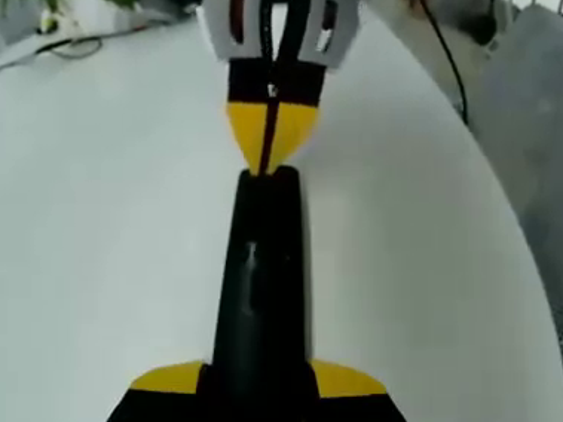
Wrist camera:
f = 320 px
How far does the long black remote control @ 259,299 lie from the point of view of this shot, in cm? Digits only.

13.6

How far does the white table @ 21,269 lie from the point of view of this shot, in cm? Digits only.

14.9

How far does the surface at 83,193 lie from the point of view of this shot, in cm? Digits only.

19.6

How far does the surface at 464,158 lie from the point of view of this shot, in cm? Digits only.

23.2

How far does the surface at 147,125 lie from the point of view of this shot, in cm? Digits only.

25.5

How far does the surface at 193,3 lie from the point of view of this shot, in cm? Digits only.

54.5

